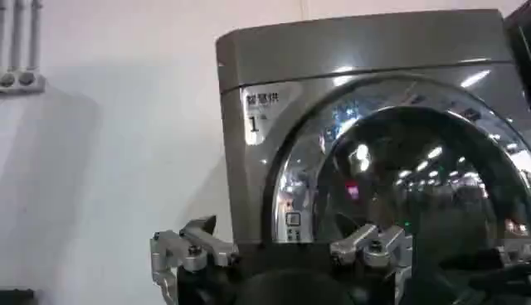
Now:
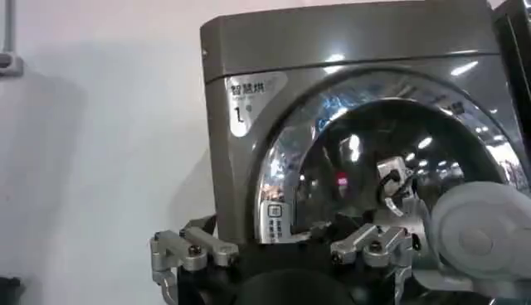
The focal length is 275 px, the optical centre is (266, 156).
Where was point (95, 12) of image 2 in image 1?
[113, 32]
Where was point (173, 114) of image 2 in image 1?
[186, 127]
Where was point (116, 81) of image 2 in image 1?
[131, 96]
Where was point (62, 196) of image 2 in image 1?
[77, 207]
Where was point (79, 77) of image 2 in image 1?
[96, 92]
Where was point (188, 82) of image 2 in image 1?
[200, 96]
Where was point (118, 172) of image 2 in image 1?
[131, 185]
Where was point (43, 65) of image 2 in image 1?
[63, 81]
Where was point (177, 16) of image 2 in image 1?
[190, 34]
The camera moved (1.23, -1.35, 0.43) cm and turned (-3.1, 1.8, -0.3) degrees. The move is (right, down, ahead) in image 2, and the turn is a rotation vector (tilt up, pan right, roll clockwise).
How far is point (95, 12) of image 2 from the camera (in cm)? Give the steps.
Same point in image 1: (113, 32)
Lens distortion: small
With the camera's turn undone = (113, 32) rotated by (3.1, -1.8, 0.3) degrees = (98, 10)
Parallax in x = 98 - 95 = 3 px, too small to triangulate
Estimated depth: about 136.7 cm
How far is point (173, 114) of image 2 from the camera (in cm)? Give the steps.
Same point in image 1: (186, 127)
Lens distortion: small
With the camera's turn undone = (186, 127) rotated by (3.1, -1.8, 0.3) degrees = (176, 111)
Parallax in x = 176 - 173 = 3 px, too small to triangulate
Estimated depth: about 127.8 cm
